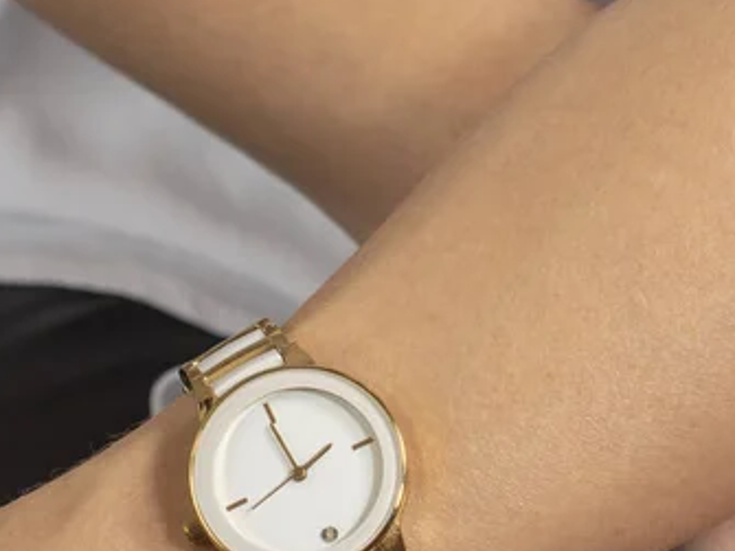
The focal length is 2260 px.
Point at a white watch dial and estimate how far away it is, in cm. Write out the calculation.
Position in the image: (297, 470)
Endpoints: (200, 516), (393, 424)
Size in pixels = sqrt((393 - 200)**2 + (516 - 424)**2) = 214 px
True size ~ 3.0 cm
Depth = focal length * true size / size in pixels = 2260 * 3.0 / 214 = 31.7 cm
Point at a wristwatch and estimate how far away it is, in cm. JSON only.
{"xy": [317, 510], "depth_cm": 31.4}
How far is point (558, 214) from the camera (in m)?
0.32
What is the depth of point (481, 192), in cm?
32.6
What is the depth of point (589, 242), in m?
0.32
